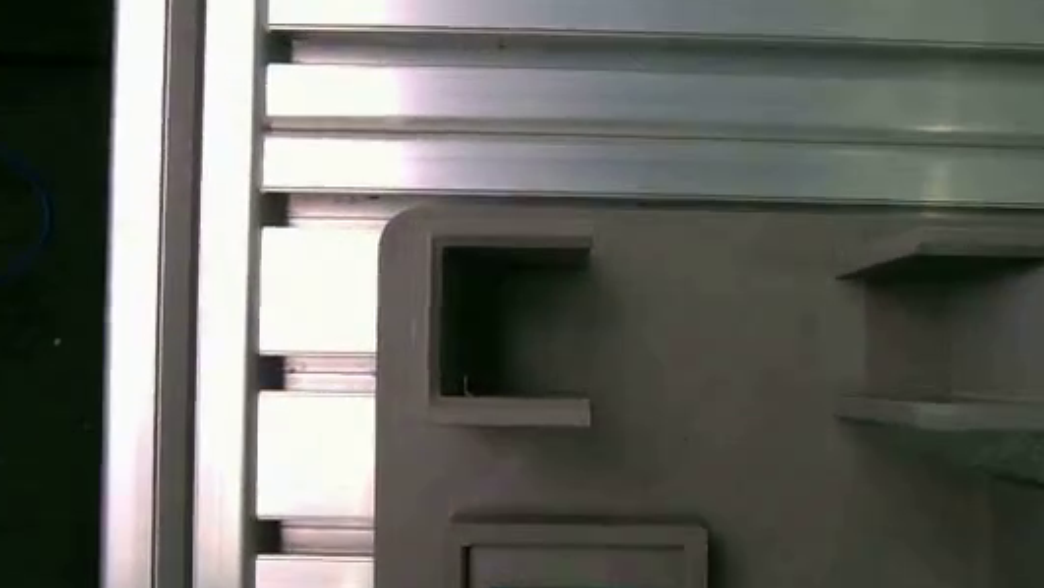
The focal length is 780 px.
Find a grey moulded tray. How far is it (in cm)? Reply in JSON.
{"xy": [968, 323], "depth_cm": 17.2}
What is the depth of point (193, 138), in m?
0.19
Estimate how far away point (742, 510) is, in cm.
18.3
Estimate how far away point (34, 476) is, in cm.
103.8
